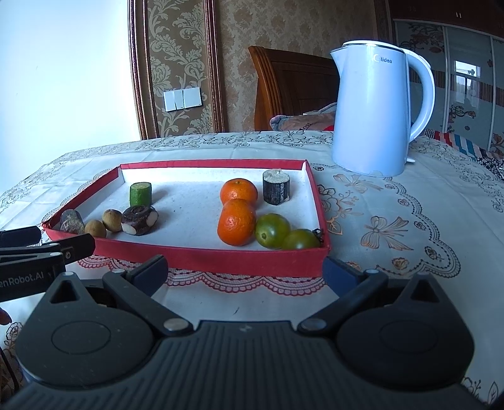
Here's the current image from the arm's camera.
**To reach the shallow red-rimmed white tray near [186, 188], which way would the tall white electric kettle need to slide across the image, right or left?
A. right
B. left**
B

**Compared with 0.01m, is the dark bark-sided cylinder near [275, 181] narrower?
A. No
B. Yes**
A

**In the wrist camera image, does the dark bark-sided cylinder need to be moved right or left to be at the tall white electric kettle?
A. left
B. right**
B

